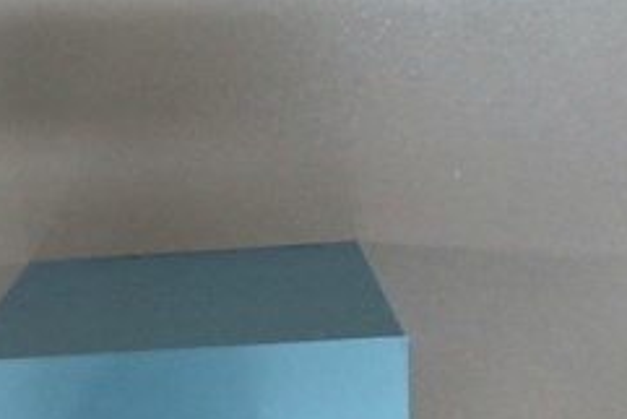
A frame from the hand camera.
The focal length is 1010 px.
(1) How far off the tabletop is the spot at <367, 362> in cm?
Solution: 7.8
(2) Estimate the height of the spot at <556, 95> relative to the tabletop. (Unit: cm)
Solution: 0.0
